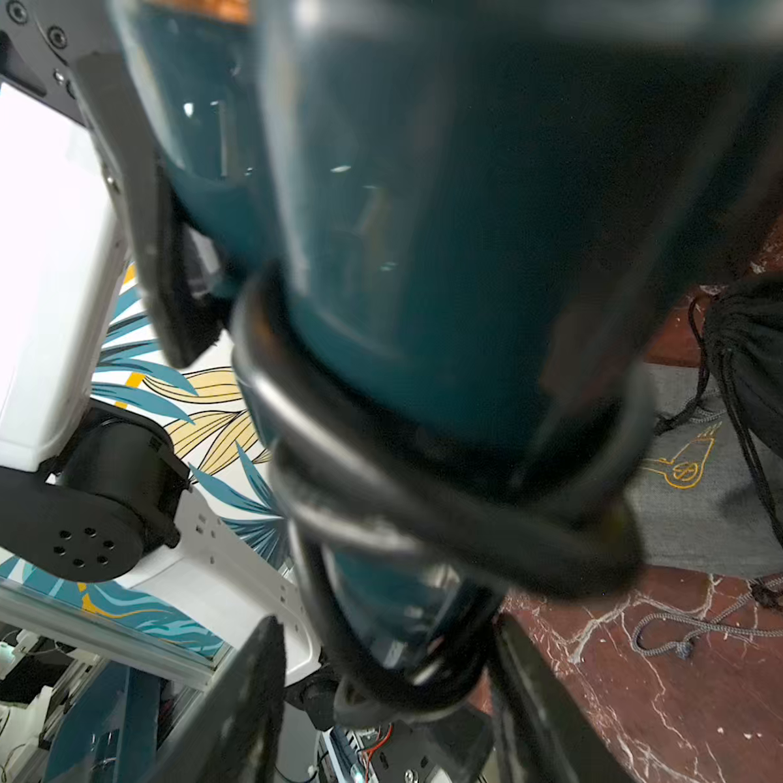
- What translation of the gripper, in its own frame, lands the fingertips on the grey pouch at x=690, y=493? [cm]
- 22.4 centimetres right, 12.2 centimetres down, 19.4 centimetres forward
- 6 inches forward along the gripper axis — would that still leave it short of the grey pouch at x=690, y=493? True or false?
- True
